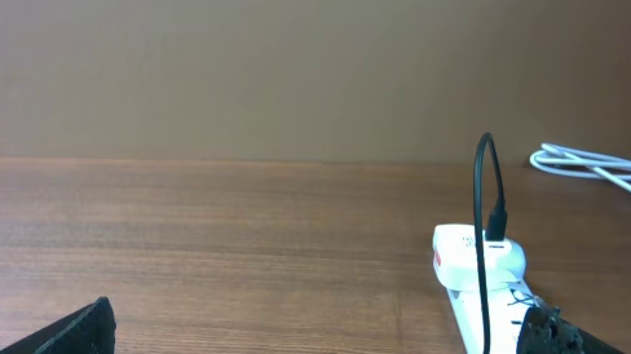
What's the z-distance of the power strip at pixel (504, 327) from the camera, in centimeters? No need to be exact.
31 cm
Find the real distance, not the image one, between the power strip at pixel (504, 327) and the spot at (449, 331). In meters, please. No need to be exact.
0.05 m
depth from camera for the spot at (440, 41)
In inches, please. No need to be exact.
22 in
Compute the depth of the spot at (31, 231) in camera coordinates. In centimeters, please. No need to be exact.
47 cm
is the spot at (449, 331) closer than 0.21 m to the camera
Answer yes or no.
no
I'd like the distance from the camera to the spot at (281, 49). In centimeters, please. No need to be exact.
58 cm
